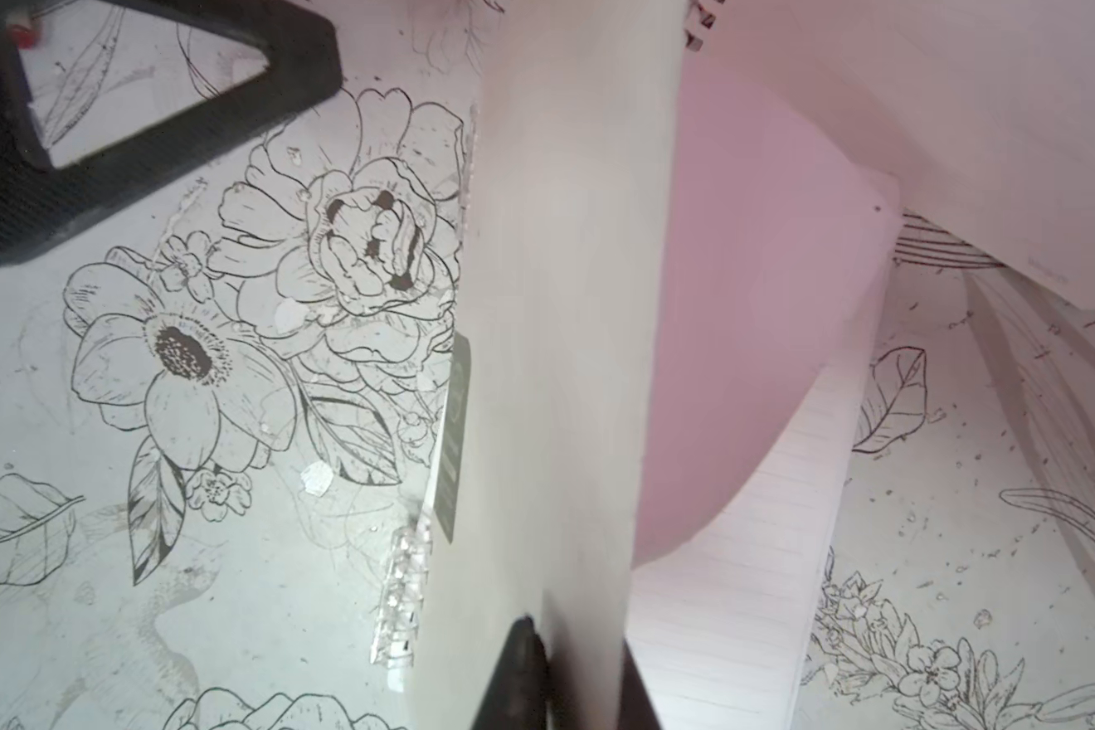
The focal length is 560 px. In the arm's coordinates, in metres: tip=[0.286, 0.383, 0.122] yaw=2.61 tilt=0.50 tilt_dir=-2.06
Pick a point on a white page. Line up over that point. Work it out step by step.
White page: at (1004, 8)
Where the gripper would land: (565, 652)
Gap right in the image ~ 0.156 m
Gap up in the image ~ 0.163 m
Image right, in the arm's axes = (cos(yaw), sin(yaw)) = (cos(2.61), sin(2.61)) = (-0.862, 0.507)
Image up, in the arm's axes = (-sin(yaw), cos(yaw)) = (-0.507, -0.862)
Move = gap right * image right + gap up * image up = 0.156 * (-0.862, 0.507) + 0.163 * (-0.507, -0.862) = (-0.217, -0.061) m
Target = tip + move = (0.286, 0.383) + (-0.217, -0.061) = (0.069, 0.322) m
Length of the move = sqrt((-0.217)**2 + (-0.061)**2) = 0.225 m
Lined up already (within 0.02 m)? 0.225 >= 0.02, so no
